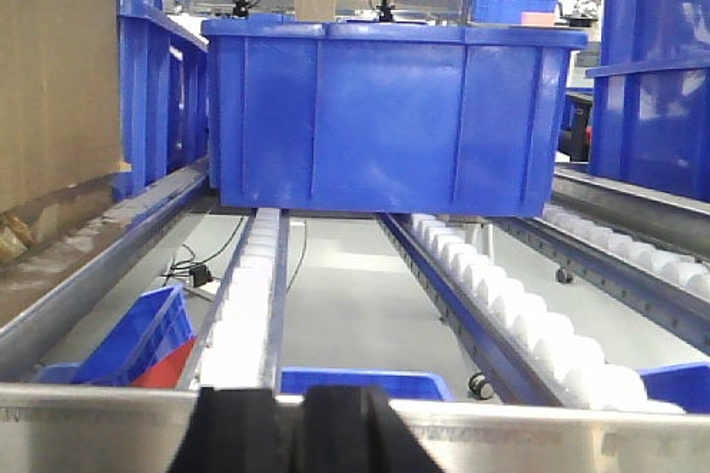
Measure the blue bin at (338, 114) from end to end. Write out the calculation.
Actual span ≈ 32.8 cm
Edges: (210, 109), (560, 125)
Span in pixels = √((560 − 210)² + (125 − 109)²) = 350 px
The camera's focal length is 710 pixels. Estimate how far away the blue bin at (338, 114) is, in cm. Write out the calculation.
Depth = focal length × actual span ÷ span in pixels = 710 × 32.8 ÷ 350 = 66.5 cm
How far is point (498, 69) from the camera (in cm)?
64.7
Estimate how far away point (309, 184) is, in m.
0.676
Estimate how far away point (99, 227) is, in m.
0.537
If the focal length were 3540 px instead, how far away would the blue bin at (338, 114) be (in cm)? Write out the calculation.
Depth = focal length × actual span ÷ span in pixels = 3540 × 32.8 ÷ 350 = 331.7 cm
